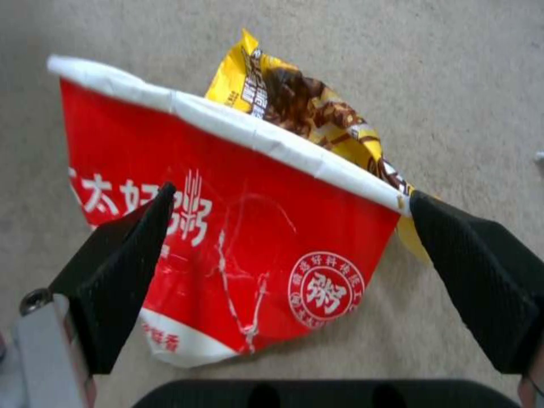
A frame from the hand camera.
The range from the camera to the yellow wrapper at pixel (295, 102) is 20.5 cm.
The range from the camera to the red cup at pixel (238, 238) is 13.5 cm.
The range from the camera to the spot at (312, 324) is 14.0 cm.
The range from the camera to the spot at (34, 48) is 22.5 cm.
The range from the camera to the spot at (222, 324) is 14.0 cm.
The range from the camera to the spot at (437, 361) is 15.8 cm.
